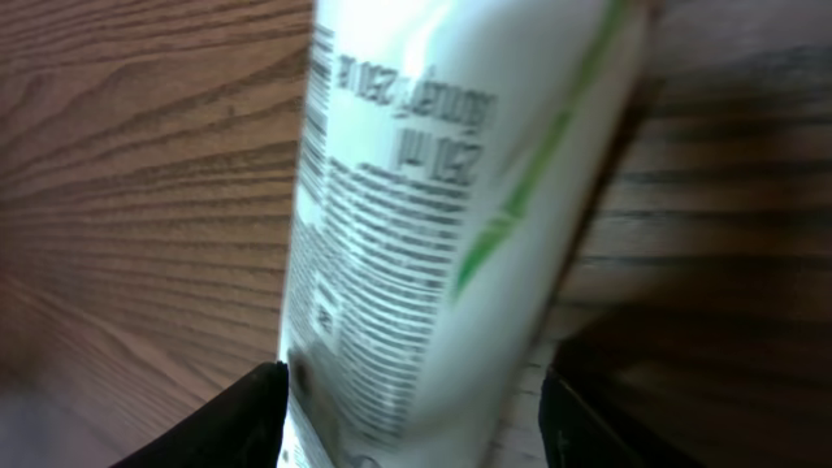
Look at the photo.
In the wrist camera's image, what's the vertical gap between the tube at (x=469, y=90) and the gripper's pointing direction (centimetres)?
up: 6.5 cm
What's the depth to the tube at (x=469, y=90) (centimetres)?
5.7 cm
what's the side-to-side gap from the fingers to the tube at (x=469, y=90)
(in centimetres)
right: 0.8 cm
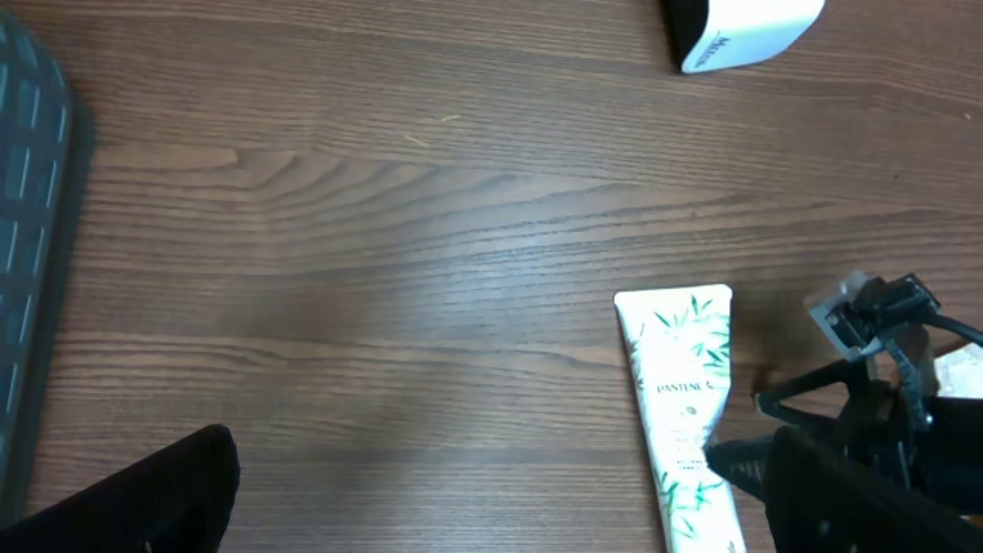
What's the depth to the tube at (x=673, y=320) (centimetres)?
36.1 cm
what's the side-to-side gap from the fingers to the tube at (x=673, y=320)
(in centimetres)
right: 13.0 cm
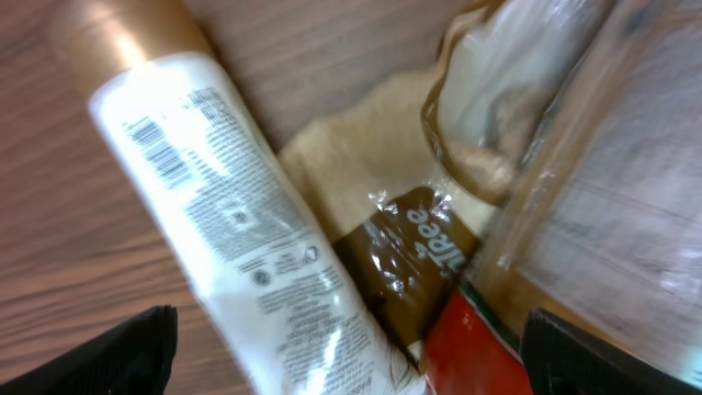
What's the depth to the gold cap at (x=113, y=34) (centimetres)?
11.3 cm
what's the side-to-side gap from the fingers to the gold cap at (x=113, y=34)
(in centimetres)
left: 7.5 cm
